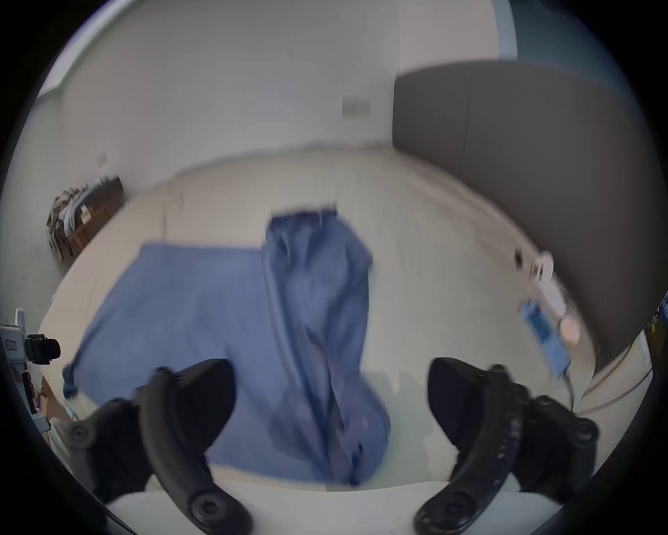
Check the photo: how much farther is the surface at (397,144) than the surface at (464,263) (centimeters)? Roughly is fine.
Around 73 cm.

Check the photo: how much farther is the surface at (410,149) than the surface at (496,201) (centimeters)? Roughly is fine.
Around 46 cm.

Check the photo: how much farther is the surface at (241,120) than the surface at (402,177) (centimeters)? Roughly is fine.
Around 30 cm.

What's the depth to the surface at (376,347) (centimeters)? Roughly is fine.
Around 23 cm.

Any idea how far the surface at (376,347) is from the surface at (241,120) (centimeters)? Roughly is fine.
Around 141 cm.

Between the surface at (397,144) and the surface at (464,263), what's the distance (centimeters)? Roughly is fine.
Around 107 cm.

